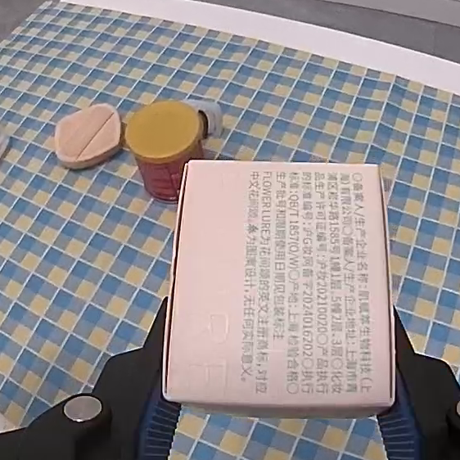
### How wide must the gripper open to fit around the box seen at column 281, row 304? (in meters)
0.042 meters.

